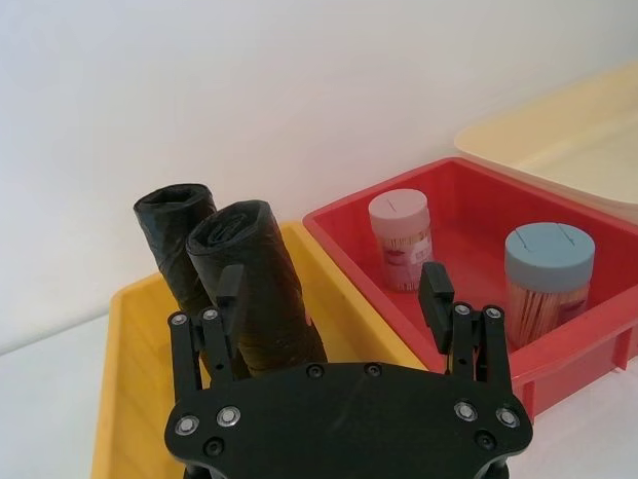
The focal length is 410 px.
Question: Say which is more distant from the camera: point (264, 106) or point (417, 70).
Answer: point (417, 70)

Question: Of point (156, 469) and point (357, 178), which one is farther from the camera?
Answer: point (357, 178)

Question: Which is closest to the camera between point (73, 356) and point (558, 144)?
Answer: point (73, 356)

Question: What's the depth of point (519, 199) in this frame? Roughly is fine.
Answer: 38 centimeters

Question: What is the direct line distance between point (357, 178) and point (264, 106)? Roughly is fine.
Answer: 14 centimeters

